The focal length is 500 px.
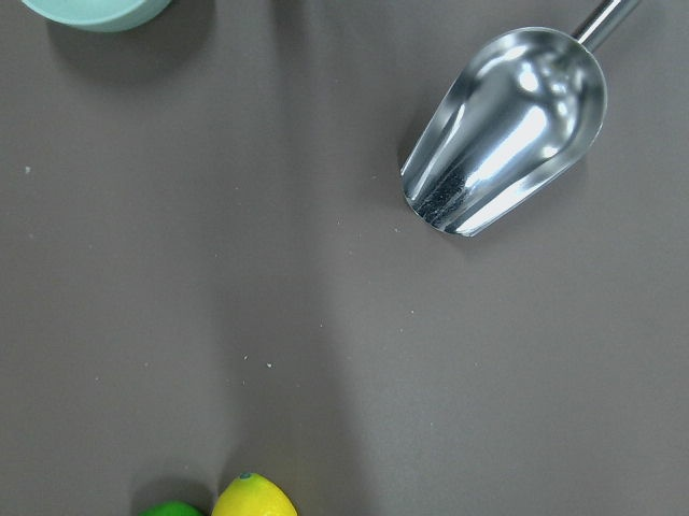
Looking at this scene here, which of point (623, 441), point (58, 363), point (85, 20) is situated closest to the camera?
point (85, 20)

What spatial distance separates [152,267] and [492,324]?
26.6cm

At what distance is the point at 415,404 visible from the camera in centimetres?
38.1

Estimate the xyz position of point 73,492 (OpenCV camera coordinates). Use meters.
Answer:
(-0.222, 0.193, 0.404)

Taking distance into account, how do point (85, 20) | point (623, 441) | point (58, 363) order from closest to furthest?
point (85, 20) < point (623, 441) < point (58, 363)

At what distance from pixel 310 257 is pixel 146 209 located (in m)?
0.135

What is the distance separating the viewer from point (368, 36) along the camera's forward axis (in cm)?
37.3

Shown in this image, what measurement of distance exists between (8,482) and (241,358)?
0.225 meters

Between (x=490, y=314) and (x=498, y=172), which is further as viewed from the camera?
(x=490, y=314)

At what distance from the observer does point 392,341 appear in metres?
0.380

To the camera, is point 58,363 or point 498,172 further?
point 58,363

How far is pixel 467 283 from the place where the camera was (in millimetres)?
374

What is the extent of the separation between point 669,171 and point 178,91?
37.1cm

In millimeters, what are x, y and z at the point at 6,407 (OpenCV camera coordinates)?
(-277, 124, 406)

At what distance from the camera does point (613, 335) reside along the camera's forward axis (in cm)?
36.8

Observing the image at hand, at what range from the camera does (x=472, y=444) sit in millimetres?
379

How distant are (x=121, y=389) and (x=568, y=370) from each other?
348 millimetres

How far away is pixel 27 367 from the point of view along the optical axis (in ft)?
1.322

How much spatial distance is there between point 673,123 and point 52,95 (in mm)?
472

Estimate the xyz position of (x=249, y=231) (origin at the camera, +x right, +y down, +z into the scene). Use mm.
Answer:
(-75, -19, 385)

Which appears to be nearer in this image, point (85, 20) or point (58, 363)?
point (85, 20)

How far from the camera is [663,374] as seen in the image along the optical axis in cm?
36.6

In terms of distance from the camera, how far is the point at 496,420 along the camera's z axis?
377 mm
